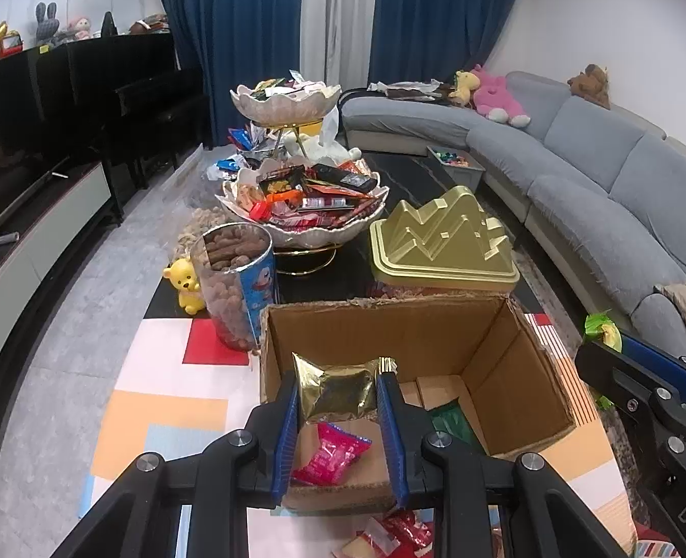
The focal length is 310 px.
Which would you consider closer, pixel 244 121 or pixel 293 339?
pixel 293 339

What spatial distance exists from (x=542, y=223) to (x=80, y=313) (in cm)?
192.9

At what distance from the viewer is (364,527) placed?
0.239 meters

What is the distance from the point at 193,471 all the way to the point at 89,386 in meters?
1.047

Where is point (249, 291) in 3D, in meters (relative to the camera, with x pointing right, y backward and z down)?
(-0.102, -0.334, 0.013)

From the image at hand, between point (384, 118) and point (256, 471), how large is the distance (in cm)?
189.1

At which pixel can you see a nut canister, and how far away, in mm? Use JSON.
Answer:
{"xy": [236, 286], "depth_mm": 324}

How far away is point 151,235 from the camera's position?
4.349 ft

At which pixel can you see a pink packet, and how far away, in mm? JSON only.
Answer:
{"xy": [330, 454], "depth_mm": 262}

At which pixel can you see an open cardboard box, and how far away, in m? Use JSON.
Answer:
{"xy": [511, 362], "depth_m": 0.274}

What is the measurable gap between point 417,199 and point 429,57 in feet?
6.996

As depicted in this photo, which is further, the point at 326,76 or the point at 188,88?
the point at 326,76

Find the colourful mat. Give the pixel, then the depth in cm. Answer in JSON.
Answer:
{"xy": [165, 413], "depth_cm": 31.5}

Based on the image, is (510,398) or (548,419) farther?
(510,398)

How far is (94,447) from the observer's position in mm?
574

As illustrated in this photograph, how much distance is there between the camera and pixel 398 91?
1.752 meters

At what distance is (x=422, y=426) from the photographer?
8.4cm

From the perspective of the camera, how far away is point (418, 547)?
211mm

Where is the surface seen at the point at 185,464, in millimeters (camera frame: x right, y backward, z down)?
(-43, -67, 50)

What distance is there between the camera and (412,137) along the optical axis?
1.733 m

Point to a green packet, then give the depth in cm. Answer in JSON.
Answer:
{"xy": [453, 421], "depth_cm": 30.8}

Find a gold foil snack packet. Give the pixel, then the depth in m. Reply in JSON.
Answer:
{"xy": [335, 388], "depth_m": 0.114}

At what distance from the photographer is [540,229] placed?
1.122m
